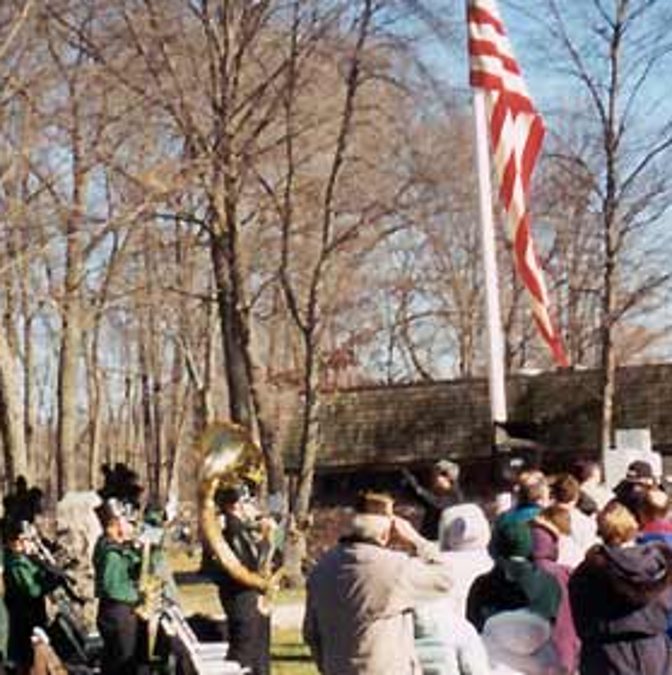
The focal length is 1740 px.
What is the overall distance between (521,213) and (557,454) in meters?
18.4

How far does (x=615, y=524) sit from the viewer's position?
8878mm

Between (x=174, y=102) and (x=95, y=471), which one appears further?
(x=95, y=471)

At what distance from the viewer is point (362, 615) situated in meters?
8.58

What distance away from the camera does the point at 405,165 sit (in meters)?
30.2

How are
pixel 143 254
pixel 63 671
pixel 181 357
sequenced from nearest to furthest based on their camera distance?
pixel 63 671, pixel 143 254, pixel 181 357

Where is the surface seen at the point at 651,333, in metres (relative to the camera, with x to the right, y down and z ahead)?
(8.10, -0.10, 45.33)

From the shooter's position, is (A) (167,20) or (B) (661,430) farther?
(B) (661,430)

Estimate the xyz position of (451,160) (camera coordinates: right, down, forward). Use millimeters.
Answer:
(2171, -3334, 32959)

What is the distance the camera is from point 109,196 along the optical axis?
97.3ft

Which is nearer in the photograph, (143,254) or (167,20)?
(167,20)

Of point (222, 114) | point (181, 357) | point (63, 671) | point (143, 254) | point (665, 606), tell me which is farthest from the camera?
point (181, 357)

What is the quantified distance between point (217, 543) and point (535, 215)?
25303 mm

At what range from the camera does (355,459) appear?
1491 inches

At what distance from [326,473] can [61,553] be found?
887 inches

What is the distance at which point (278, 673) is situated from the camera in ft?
54.2

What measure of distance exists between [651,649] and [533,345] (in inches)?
1424

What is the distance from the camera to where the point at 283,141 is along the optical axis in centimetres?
2550

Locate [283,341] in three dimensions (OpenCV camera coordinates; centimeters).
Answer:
(-138, 9, 4530)

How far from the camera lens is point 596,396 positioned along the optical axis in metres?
36.8

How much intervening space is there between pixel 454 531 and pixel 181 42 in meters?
15.5

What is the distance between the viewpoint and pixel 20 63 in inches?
994

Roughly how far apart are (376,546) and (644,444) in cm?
1451
